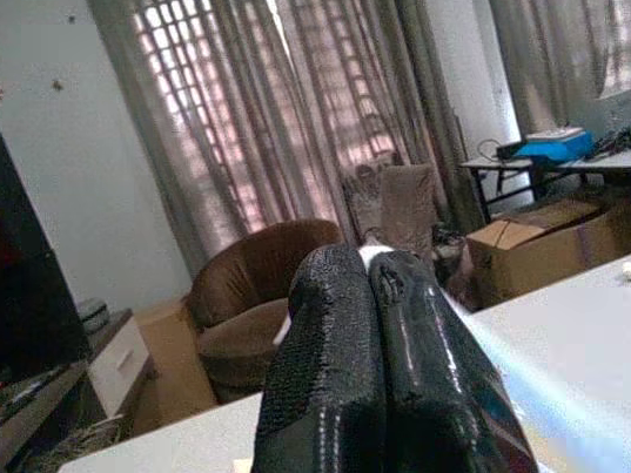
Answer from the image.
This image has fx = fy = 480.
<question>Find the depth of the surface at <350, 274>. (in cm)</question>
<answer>8.0 cm</answer>
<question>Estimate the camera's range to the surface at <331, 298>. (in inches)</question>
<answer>2.8 in</answer>
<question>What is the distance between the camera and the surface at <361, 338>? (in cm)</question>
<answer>6.6 cm</answer>
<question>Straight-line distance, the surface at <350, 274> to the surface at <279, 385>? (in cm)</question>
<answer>2.3 cm</answer>
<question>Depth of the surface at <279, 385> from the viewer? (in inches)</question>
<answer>2.6 in</answer>
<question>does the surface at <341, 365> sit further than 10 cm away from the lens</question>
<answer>no</answer>
